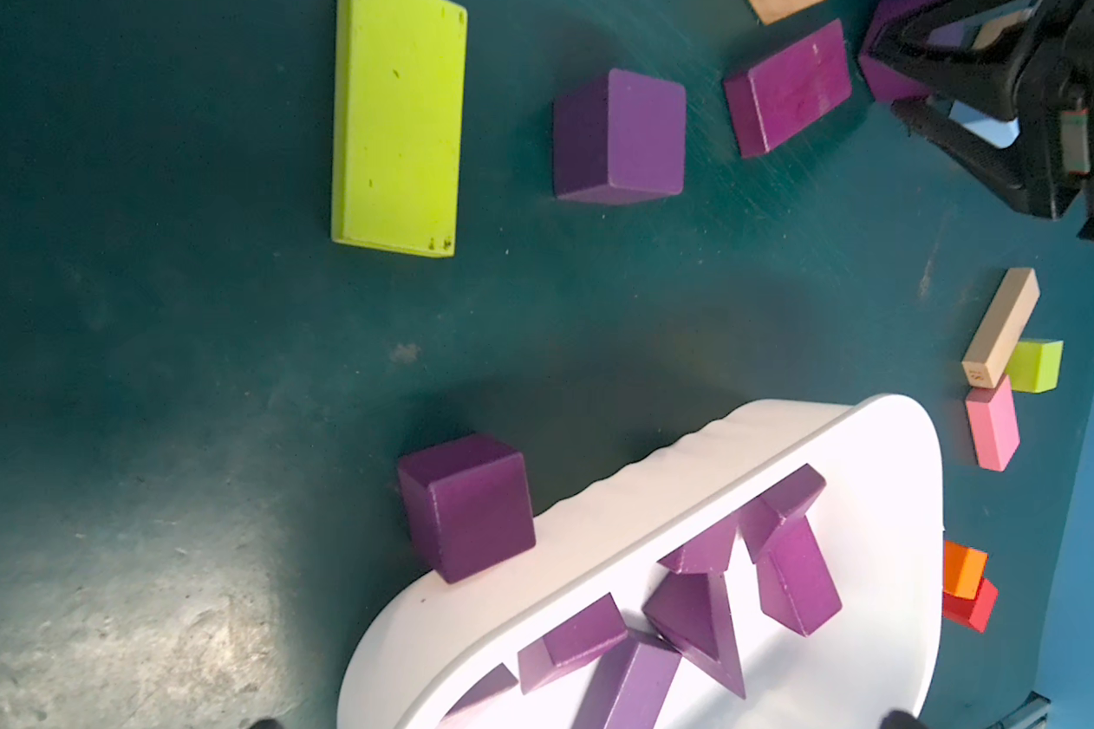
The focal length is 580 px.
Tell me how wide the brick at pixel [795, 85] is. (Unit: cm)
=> 3.0 centimetres
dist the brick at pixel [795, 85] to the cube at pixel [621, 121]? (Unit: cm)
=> 9.9 centimetres
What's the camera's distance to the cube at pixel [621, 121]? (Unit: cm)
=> 16.4 centimetres
